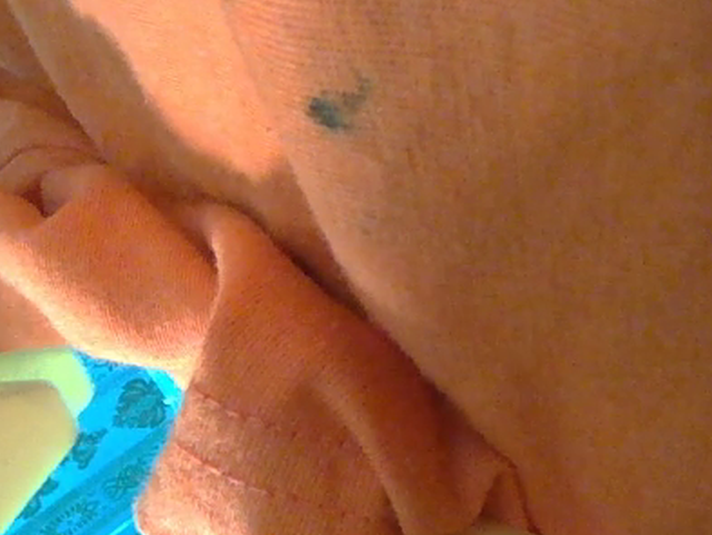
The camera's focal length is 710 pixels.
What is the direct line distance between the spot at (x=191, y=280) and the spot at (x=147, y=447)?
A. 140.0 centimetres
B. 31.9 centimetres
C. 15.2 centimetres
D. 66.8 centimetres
D. 66.8 centimetres
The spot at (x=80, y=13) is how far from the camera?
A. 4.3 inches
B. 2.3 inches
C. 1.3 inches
A. 4.3 inches
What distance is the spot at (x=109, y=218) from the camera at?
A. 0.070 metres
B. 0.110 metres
B. 0.110 metres
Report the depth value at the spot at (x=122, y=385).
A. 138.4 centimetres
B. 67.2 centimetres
B. 67.2 centimetres
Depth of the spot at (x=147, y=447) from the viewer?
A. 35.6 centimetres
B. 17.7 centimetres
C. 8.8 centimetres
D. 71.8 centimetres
D. 71.8 centimetres
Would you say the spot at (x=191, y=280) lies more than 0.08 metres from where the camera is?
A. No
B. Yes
B. Yes
